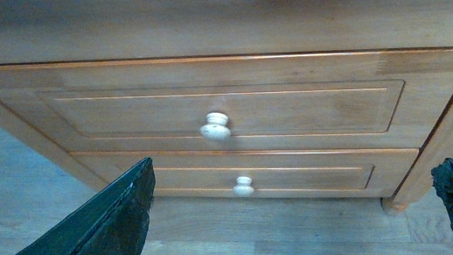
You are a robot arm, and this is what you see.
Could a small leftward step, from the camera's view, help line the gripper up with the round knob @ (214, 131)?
Yes.
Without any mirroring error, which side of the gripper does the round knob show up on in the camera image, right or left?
Left.
